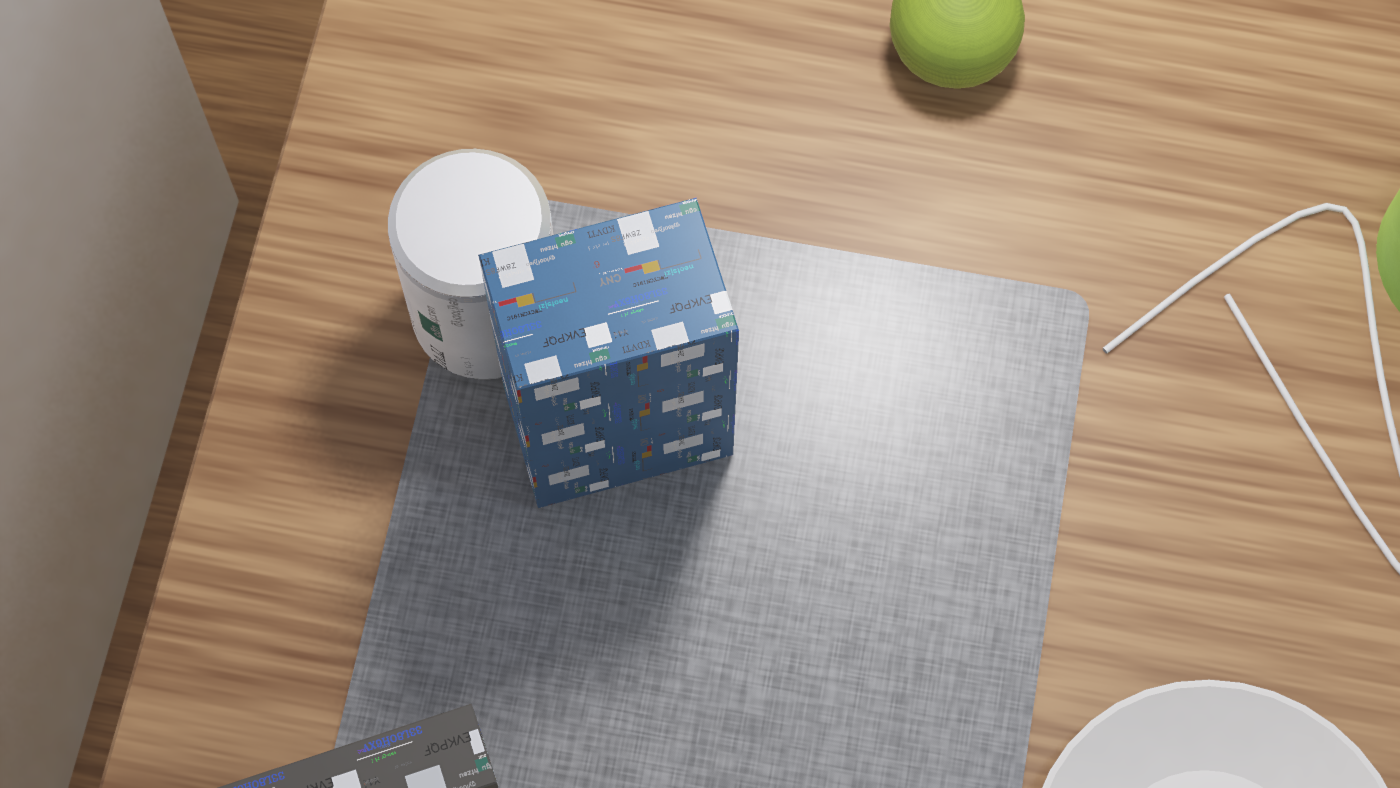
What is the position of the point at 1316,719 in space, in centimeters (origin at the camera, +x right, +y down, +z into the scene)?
(28.1, 14.8, 112.5)

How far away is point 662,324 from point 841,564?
188mm

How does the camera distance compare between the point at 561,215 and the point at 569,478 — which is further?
the point at 561,215

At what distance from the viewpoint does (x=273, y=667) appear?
1.158m

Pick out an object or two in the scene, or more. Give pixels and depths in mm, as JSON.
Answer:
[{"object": "box", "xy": [615, 350], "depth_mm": 1043}]

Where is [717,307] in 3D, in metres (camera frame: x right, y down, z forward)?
(0.007, -0.037, 1.050)

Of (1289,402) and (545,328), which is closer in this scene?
(545,328)

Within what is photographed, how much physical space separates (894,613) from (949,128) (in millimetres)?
259

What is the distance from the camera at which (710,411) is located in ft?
3.702

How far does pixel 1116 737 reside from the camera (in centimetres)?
112.8

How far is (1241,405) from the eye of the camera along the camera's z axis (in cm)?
120.6

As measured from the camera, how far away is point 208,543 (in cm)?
117.9

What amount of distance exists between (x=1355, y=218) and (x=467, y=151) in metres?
0.449

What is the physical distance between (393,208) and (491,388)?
0.123m

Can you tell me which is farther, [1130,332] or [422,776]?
[1130,332]

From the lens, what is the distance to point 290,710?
3.774ft

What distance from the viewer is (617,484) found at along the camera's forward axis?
3.886 feet

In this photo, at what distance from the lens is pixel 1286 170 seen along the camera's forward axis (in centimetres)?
125.2
